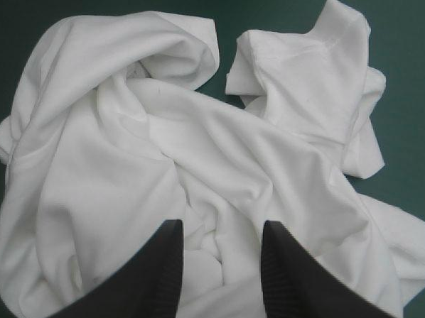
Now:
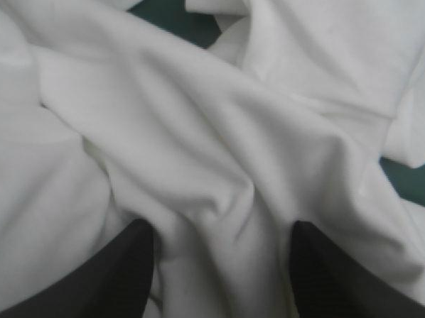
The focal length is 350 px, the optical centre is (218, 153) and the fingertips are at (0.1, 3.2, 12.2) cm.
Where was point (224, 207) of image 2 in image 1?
[256, 196]
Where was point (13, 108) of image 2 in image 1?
[140, 143]
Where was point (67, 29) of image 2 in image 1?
[167, 103]
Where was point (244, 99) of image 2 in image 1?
[266, 134]
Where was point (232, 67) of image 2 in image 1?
[259, 118]
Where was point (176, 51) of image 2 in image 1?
[230, 110]
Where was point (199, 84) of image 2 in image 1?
[242, 127]
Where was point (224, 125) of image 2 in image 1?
[256, 149]
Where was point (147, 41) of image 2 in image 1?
[215, 105]
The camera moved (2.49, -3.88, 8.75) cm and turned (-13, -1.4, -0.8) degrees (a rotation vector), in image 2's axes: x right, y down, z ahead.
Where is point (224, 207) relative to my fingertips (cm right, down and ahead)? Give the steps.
Match in image 1: (256, 196)
Lens distortion: small
With the camera's turn undone = (256, 196) rotated by (13, 1.4, 0.8) degrees = (265, 117)
Shift in y = 117 - 207 = -90 px
Pixels from centre = 117 - 153 = -36 px
Depth = (focal length * move down - pixels from centre * move ahead) / shift = (350 * (-3.88) - (-36) * 8.75) / (-90) = (-1358 - (-315)) / (-90) = -1043 / (-90) = 11.6 cm
Right of the camera = (x - centre x) * depth / focal length = (224 - 218) * 11.6 / 350 = 0.2 cm
Down from the camera = (y - centre y) * depth / focal length = (207 - 153) * 11.6 / 350 = 1.8 cm
Offset = (right, down, depth) - fingertips = (0.2, 1.8, 11.6) - (0.1, 3.2, 12.2) = (0.1, -1.4, -0.6) cm
If I closed now, would that point be between the fingertips? maybe
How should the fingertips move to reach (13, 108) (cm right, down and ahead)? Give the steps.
Match in image 1: (140, 143)
Lens distortion: small
With the camera's turn undone = (140, 143) rotated by (13, 1.4, 0.8) degrees = (147, 61)
Shift in x = 147 - 13 = 134 px
Pixels from centre = 147 - 218 = -71 px
Depth = (focal length * move right - pixels from centre * move ahead) / shift = (350 * 2.49 - (-71) * 8.75) / 134 = (871.5 - (-621.25)) / 134 = 1492.75 / 134 = 11.1 cm
Right of the camera = (x - centre x) * depth / focal length = (13 - 218) * 11.1 / 350 = -6.5 cm
Down from the camera = (y - centre y) * depth / focal length = (108 - 153) * 11.1 / 350 = -1.4 cm
Offset = (right, down, depth) - fingertips = (-6.5, -1.4, 11.1) - (0.1, 3.2, 12.2) = (-6.6, -4.6, -1.1) cm
If I closed now, would that point be between the fingertips? no
